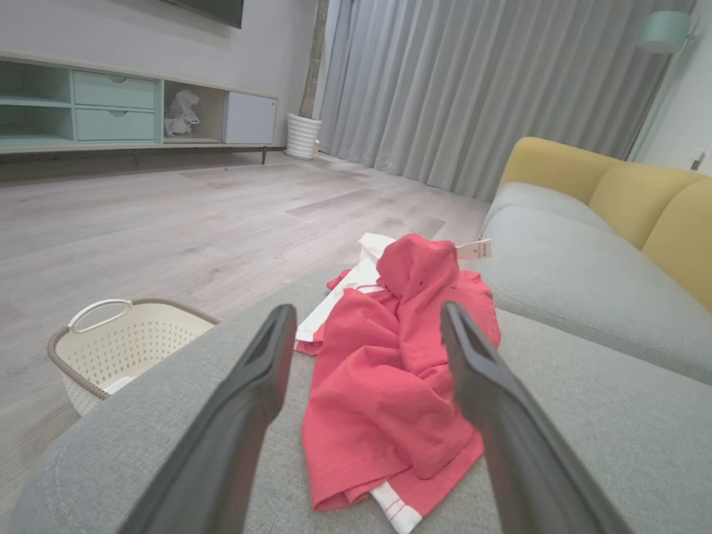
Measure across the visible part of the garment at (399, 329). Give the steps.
Physical size ≈ 19.3 cm
Edges: (373, 497), (415, 233)
Apparent size = √((415 - 373)² + (497 - 233)²) = 267 px
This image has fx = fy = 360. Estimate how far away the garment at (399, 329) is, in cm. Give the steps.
Depth = focal length · physical size / apparent size = 360 · 19.3 / 267 = 26.0 cm
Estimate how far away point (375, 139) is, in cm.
389.4
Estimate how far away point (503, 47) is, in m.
3.220
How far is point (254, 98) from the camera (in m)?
2.426
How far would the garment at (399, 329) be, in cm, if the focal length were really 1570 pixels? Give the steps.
Depth = focal length · physical size / apparent size = 1570 · 19.3 / 267 = 113.5 cm
